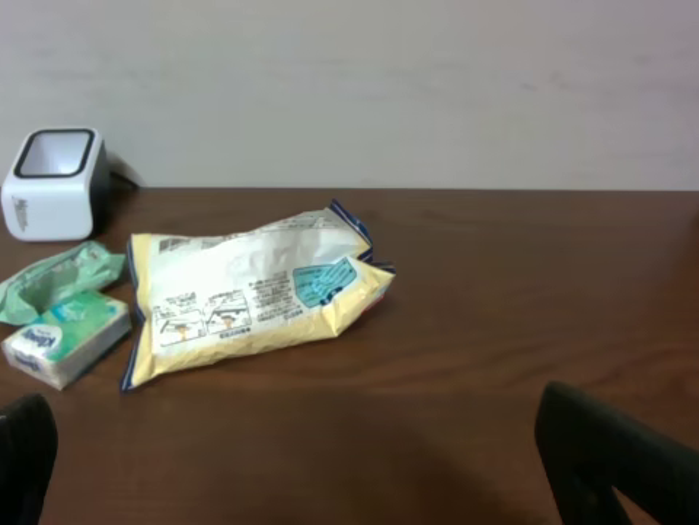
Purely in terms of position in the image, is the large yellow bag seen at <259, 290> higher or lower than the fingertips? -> Higher
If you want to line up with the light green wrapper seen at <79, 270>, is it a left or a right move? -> Left
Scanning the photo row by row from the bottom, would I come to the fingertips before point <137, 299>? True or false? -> True
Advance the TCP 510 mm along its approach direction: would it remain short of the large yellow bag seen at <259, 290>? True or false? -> False
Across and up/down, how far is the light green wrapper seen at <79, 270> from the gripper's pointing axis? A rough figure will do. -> Left 18 cm and down 10 cm
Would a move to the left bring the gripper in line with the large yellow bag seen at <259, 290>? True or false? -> True
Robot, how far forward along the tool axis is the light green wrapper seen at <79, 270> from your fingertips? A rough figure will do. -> 28 cm
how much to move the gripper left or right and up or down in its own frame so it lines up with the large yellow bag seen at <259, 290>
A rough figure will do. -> Left 2 cm and down 9 cm
